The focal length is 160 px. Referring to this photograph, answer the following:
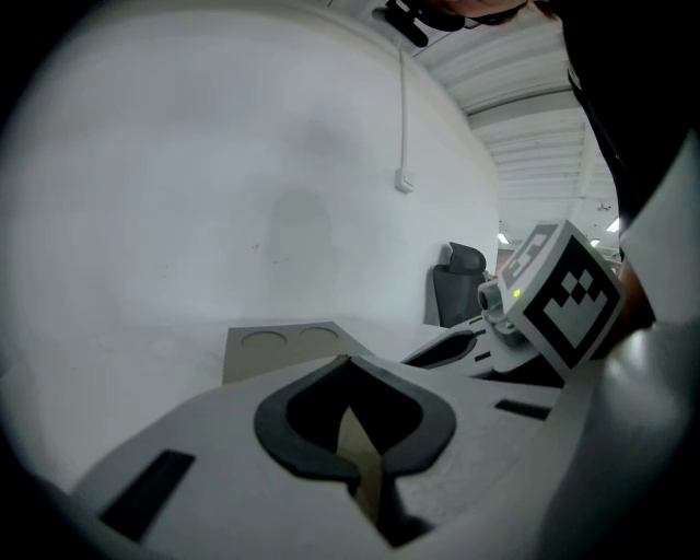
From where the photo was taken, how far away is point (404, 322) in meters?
0.796

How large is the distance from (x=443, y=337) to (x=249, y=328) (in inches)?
13.16

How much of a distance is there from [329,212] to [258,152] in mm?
283

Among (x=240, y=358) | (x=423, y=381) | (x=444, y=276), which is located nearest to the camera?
(x=423, y=381)

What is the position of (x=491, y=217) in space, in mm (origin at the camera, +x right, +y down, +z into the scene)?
(1700, -706, 1552)

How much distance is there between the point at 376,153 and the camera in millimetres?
577

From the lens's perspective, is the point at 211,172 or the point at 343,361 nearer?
the point at 343,361

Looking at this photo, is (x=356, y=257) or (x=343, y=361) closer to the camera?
(x=343, y=361)

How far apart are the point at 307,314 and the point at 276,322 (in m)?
0.103

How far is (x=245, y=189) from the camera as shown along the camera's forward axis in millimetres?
372

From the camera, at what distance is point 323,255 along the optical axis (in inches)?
20.47

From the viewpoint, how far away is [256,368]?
0.195 m

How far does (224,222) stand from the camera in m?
0.358

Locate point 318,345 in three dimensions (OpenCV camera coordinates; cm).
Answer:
(-5.7, 12.8, 28.8)

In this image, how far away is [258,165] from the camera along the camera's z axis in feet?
1.236

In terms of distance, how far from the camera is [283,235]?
44.7cm

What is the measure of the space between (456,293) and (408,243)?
45.5 cm

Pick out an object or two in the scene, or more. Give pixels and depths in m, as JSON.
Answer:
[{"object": "box", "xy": [278, 347], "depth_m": 0.256}, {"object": "dark chair", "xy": [454, 284], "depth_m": 0.859}]
